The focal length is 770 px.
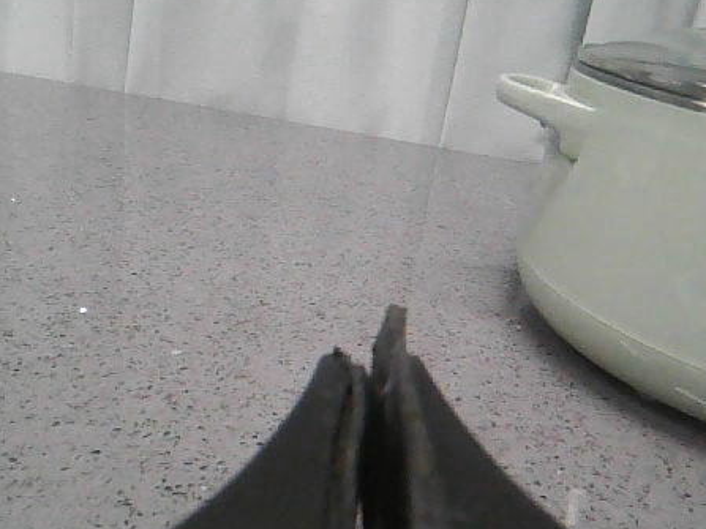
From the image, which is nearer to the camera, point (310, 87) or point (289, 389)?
point (289, 389)

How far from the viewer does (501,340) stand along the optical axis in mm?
379

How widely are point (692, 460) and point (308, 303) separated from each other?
0.18m

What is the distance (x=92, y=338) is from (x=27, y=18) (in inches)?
21.47

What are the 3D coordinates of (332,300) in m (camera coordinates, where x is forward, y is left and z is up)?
(0.393, 0.010, -0.018)

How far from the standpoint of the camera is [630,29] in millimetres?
722

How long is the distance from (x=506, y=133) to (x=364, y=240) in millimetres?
345

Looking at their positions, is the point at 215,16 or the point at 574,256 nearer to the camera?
the point at 574,256

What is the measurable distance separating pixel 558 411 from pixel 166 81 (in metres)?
0.57

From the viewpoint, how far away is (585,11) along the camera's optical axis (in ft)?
2.37

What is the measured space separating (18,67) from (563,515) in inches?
27.86

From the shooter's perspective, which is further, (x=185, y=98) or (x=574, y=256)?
(x=185, y=98)

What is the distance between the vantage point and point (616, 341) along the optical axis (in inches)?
12.81

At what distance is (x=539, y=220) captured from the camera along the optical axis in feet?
1.24

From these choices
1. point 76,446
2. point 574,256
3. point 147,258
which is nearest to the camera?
point 76,446

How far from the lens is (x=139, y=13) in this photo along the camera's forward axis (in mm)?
743

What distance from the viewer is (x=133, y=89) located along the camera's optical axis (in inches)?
30.45

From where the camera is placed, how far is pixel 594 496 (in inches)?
10.80

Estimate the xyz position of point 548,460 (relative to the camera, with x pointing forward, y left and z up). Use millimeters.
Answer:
(290, -73, -73)

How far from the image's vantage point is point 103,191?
49.5cm

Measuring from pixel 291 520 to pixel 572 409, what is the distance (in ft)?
0.90

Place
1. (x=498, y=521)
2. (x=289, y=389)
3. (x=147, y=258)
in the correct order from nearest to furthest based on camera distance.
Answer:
(x=498, y=521), (x=289, y=389), (x=147, y=258)

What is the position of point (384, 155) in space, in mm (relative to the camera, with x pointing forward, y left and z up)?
(700, -29, 99)
